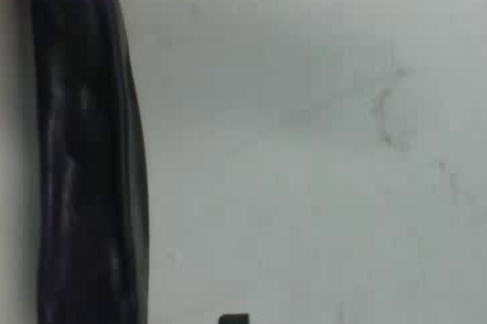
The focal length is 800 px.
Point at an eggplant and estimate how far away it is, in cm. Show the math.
Location: (95, 227)
Edge pixels: (39, 140), (142, 136)
Size in pixels = √((142 - 39)² + (140 - 136)²) = 103 px
True size ≈ 3.8 cm
Depth = focal length · true size / size in pixels = 800 · 3.8 / 103 = 29.5 cm
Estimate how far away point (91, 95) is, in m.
0.274
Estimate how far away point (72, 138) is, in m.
0.272
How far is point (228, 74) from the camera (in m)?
0.314
